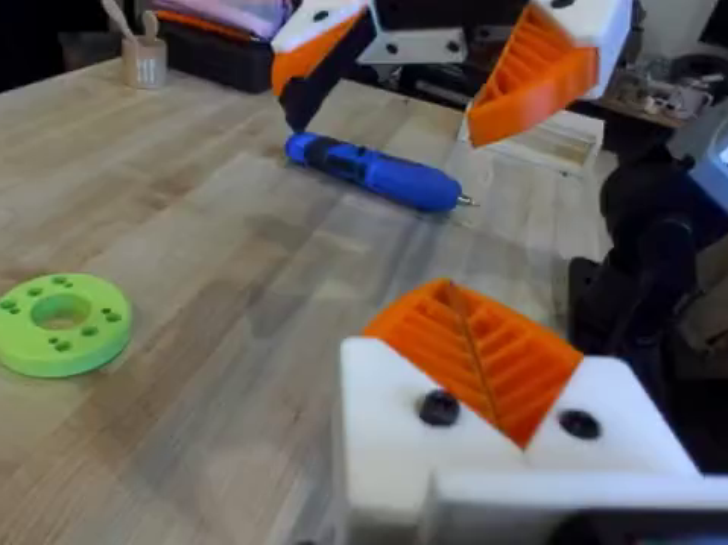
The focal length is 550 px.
1. Give the range difference of the surface at (353, 267) relative to the surface at (640, 513). [cm] Roughly is fine.
42
2. Which one's nearer, the screwdriver at (373, 169) or the surface at (505, 489)?
surface at (505, 489)
3. Please report the distance between the lens and the surface at (327, 52). [cm] Roughly is fine.
30
4. Please compare the surface at (686, 29) and the surface at (161, 383) and say which is nearer to the camera.
surface at (161, 383)
5. The surface at (652, 488) is how far from the camera? [cm] Roughly is fine.
9
6. How far is the surface at (161, 383) from the surface at (686, 29)? [cm] Roughly is fine.
220
7. How far is the surface at (505, 489) away from the screwdriver at (373, 169)? [cm] Roughly is fine.
54
